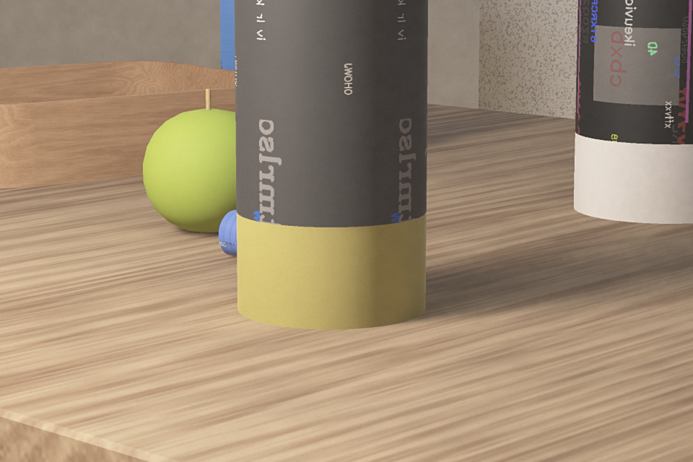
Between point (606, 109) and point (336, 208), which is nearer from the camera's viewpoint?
point (336, 208)

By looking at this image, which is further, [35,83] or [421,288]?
[35,83]

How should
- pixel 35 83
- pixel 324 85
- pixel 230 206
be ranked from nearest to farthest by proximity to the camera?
pixel 324 85 < pixel 230 206 < pixel 35 83

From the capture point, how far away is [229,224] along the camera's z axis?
89.2 cm

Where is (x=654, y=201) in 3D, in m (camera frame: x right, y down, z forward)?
(0.154, -0.015, 0.984)

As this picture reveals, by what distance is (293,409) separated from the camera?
2.118 feet

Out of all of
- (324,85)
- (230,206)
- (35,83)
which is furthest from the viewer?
(35,83)

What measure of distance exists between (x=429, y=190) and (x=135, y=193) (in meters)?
0.16

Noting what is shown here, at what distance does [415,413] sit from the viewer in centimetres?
64.0

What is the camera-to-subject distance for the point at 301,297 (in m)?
0.76

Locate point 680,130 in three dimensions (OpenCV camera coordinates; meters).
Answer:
(0.166, -0.050, 0.977)

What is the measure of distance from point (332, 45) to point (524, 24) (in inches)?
38.63

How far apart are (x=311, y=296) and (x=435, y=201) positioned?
304mm

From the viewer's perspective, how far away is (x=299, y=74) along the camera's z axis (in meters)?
0.74

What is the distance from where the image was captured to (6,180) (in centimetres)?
109.5

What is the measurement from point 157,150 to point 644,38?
0.25 meters

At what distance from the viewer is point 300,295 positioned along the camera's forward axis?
75.7 centimetres

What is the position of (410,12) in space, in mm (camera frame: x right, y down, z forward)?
(24, -83, 751)

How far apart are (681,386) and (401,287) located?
0.14m

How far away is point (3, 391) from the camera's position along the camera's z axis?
66.8cm

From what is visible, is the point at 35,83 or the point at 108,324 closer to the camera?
the point at 108,324

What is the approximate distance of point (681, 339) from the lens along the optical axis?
74.2 cm

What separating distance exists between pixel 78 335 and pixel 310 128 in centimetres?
11.8
